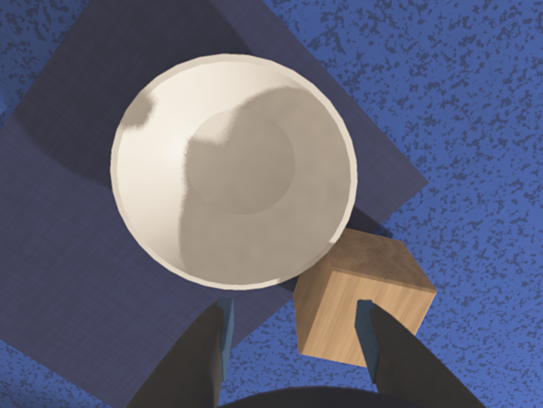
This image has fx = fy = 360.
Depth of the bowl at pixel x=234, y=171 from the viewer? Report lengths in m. 0.212
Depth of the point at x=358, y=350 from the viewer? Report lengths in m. 0.195
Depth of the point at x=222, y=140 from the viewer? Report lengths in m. 0.206
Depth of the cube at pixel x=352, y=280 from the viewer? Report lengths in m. 0.179
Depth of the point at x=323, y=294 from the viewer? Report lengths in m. 0.182
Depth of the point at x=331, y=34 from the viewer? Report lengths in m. 0.192
